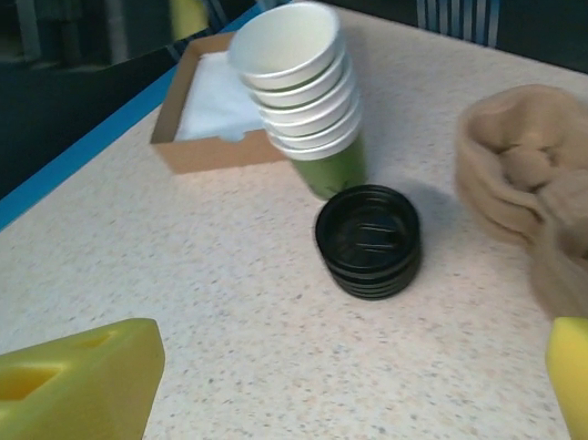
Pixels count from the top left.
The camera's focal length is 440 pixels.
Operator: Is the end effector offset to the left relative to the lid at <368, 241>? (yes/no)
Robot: Yes
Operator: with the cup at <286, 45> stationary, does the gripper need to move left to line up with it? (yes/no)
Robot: Yes
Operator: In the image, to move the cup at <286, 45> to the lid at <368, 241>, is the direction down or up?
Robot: down
